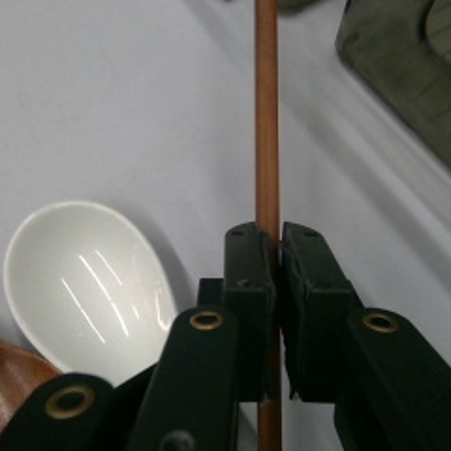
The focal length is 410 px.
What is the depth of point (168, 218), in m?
0.138
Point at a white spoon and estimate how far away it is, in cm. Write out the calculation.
Position in the image: (87, 282)
Edges: (25, 331), (153, 250)
Apparent span = √((153 − 25)² + (331 − 250)²) = 151 px
Physical span ≈ 4.0 cm
Depth = focal length × physical span / apparent span = 410 × 4.0 / 151 = 10.9 cm
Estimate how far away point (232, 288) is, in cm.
7.4
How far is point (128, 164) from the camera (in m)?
0.148
